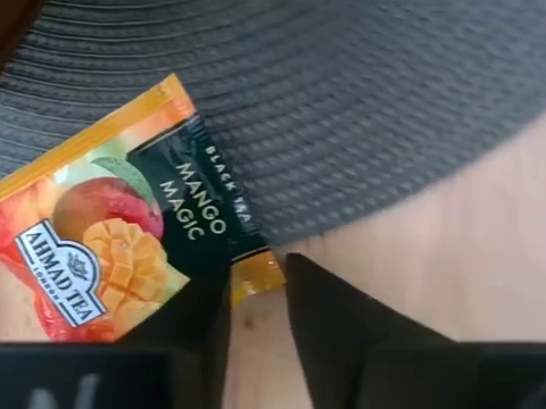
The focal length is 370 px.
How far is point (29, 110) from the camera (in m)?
0.115
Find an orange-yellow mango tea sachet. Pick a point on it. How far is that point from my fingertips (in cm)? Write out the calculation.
Where the fingertips would meet: at (260, 272), depth: about 11.0 cm
Orange-yellow mango tea sachet: at (115, 220), depth: about 10.8 cm
Ahead = object depth - fingertip depth = 10.8 - 11.0 = -0.2 cm
Right of the fingertips: about -4.2 cm
Down from the fingertips: about -1.5 cm
Total distance = sqrt(ahead^2 + right^2 + down^2) = sqrt((-0.2)^2 + (-4.2)^2 + (-1.5)^2) = 4.5 cm
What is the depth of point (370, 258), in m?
0.105
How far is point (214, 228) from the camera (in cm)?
10.7
